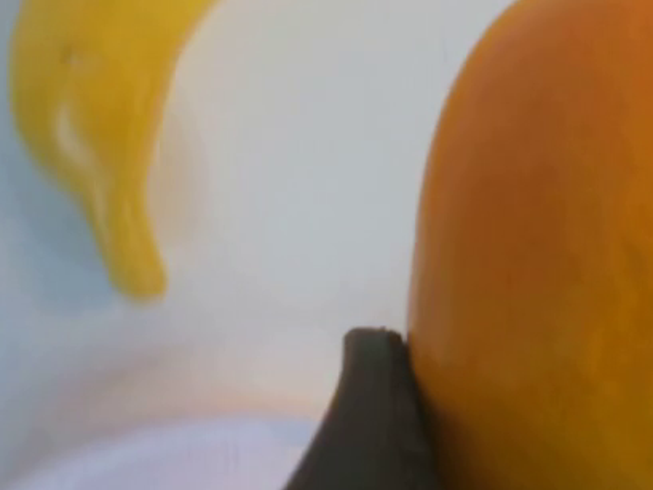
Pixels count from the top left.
Prompt: What's the distance to the spot at pixel (401,139) from the camera position (centimetres)? Roughly is fine.
Response: 23 centimetres

Prompt: Find the depth of the spot at pixel (292,51). (in centimetres) Roughly is fine.
Response: 23 centimetres

Prompt: please estimate depth for the spot at pixel (40,423)
(in centimetres) Roughly is fine.
Response: 25 centimetres

Prompt: Range to the spot at pixel (77,403) (centimetres)? Roughly is fine.
Response: 25 centimetres

Prompt: Which one is farther, camera-wise: the spot at pixel (409,468) or the spot at pixel (32,169)?
Response: the spot at pixel (32,169)

Prompt: From the spot at pixel (40,423), how far is the spot at pixel (430,88) (centimetres)? Roughly is fine.
Response: 13 centimetres

Prompt: i need the depth for the spot at pixel (430,88)
(in centimetres) Roughly is fine.
Response: 23 centimetres

